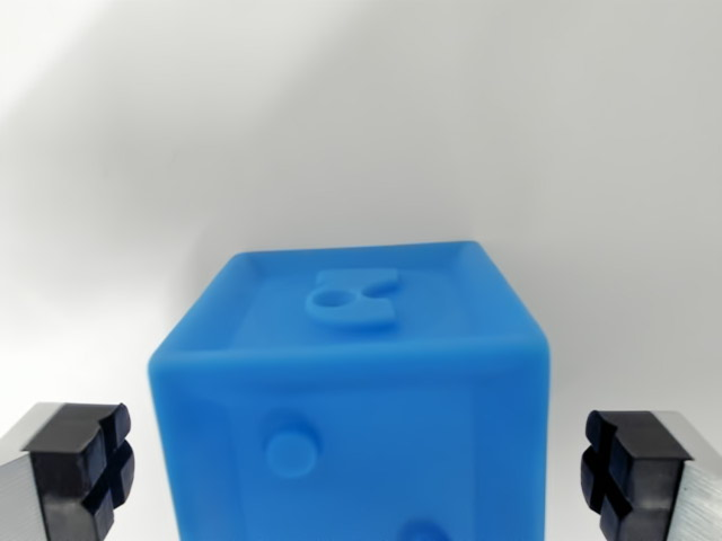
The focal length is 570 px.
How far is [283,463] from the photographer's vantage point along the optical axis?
7.8cm

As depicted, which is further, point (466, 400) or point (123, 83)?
point (123, 83)

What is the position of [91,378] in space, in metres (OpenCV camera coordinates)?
(-0.063, 0.024, 0.131)

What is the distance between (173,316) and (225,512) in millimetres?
57

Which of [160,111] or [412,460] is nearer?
[412,460]

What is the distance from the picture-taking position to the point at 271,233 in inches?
4.80

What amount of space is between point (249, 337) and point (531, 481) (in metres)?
0.044

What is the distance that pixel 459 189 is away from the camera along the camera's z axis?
0.119 metres

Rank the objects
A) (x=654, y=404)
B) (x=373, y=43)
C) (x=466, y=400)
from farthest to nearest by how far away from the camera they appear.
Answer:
(x=654, y=404)
(x=373, y=43)
(x=466, y=400)

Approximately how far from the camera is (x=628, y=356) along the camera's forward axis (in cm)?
13.0

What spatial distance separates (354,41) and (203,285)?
60 millimetres

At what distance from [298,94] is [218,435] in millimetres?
68

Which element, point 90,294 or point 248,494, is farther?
point 90,294

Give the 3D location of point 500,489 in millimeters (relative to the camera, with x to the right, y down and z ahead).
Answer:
(18, 30, 79)

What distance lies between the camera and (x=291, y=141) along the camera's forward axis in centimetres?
11.6

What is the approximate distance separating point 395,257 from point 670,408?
0.075 meters

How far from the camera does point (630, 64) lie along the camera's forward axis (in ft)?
0.369

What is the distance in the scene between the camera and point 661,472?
0.089 metres

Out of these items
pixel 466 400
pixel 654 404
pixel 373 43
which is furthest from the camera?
pixel 654 404

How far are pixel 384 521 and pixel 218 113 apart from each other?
8.2cm

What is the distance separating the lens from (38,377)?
13.1cm

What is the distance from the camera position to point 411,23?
11.0 centimetres

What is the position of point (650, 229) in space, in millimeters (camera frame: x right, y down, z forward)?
(59, -9, 122)
